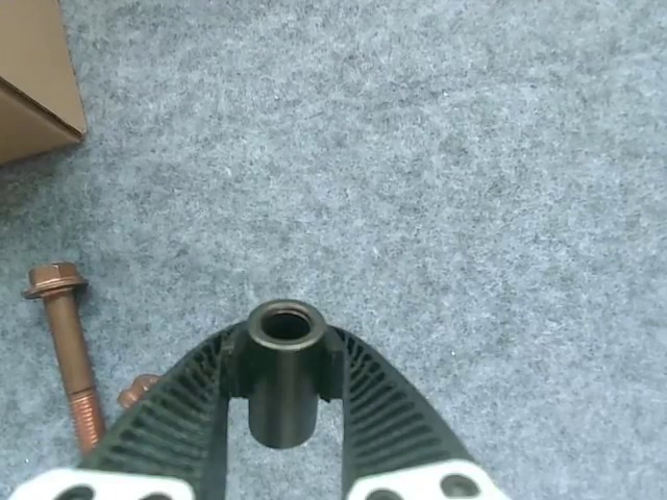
Given the black sleeve at pixel (282, 394) and the surface at (447, 413), return the one farther from the camera.

surface at (447, 413)

How far do you reckon the surface at (447, 413) is from the black sleeve at pixel (282, 394) in mm? Number only.

75

Tell me how far into the scene the surface at (141, 135) sits, measured from the camera. (in mm) Number only.

183

How far is the surface at (172, 69) from me, looking through this camera in mm? Number only.

187

distance camera the surface at (288, 83)
(in mm) Number only.

182

how far away is the surface at (92, 78) from the camera in this shot
(in mm) Number only.

188

